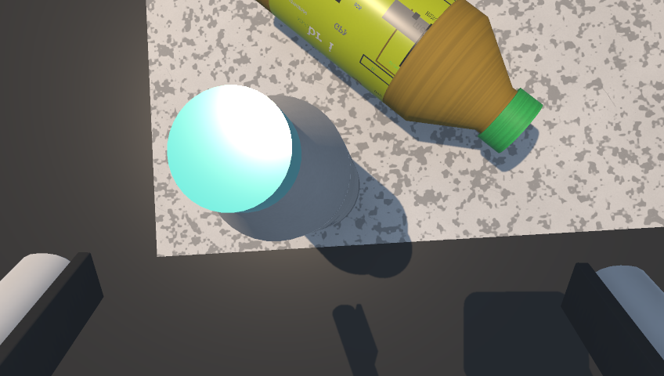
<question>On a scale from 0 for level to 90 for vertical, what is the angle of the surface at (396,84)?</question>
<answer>53 deg</answer>
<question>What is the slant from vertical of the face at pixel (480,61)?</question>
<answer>58 deg</answer>
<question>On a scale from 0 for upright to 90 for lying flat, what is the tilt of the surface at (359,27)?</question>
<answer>58 deg</answer>
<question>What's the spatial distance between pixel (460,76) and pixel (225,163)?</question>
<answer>13.1 centimetres</answer>
